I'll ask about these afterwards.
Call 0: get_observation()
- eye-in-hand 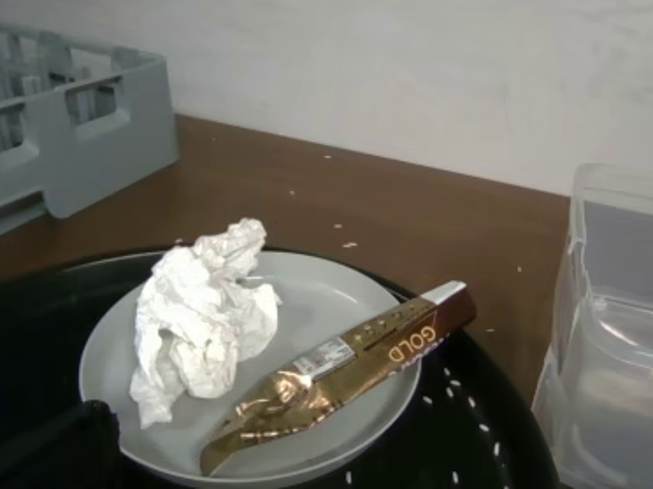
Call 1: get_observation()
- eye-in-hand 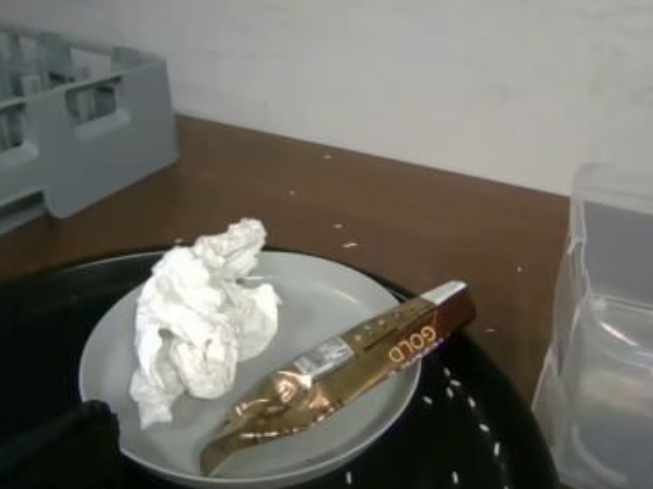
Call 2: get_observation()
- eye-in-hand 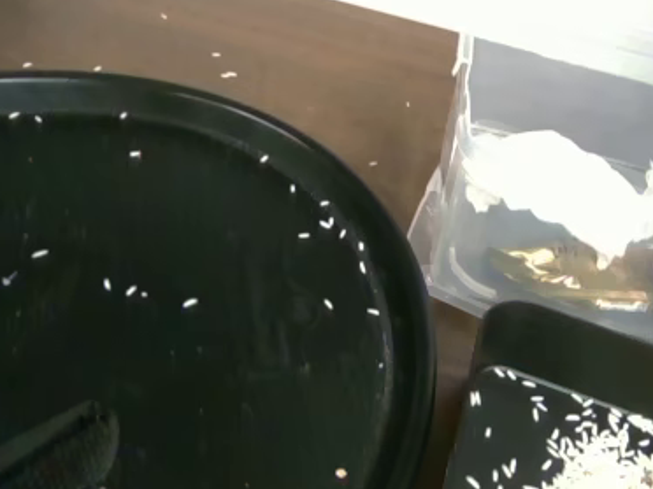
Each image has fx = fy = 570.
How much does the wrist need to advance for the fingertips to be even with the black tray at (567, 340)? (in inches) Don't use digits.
six inches
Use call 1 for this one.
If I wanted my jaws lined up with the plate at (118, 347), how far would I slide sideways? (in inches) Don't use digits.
six inches to the left
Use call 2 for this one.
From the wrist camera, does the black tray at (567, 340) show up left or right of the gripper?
right
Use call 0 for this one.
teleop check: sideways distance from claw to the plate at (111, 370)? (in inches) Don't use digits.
six inches to the left
